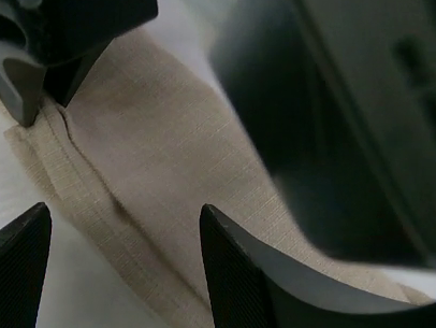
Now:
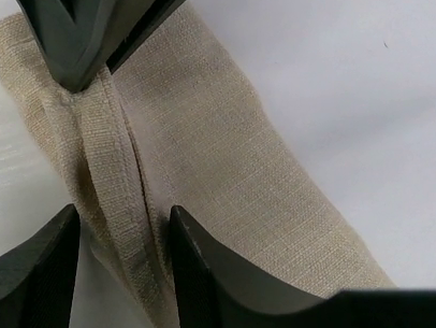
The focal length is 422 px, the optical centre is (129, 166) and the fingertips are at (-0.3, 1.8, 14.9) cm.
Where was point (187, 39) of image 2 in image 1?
[139, 64]
